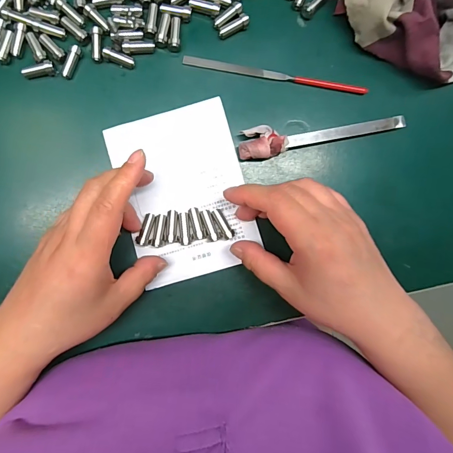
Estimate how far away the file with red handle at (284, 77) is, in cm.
28.6
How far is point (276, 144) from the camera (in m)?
0.271
